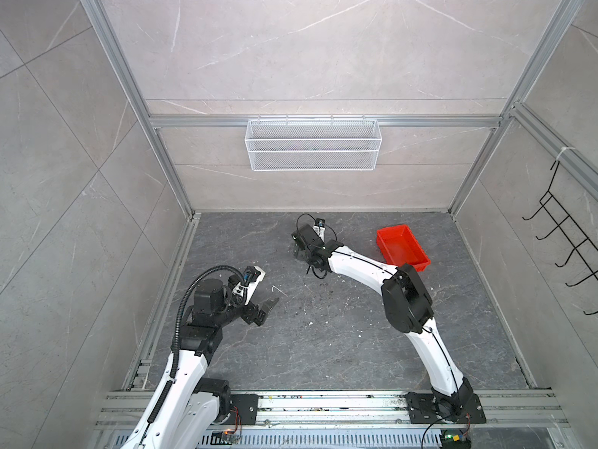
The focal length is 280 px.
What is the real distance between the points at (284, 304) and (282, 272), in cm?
12.6
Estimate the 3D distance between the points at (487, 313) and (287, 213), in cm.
84.2
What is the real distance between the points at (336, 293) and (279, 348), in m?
0.27
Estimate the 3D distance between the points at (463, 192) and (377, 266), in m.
0.78
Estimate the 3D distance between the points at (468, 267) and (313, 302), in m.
0.61
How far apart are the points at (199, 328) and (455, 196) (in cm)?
114.8
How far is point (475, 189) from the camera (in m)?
1.15
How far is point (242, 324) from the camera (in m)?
0.91
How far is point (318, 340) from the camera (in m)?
0.88
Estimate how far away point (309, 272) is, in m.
1.03
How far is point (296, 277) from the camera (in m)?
1.02
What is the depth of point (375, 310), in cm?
93.8
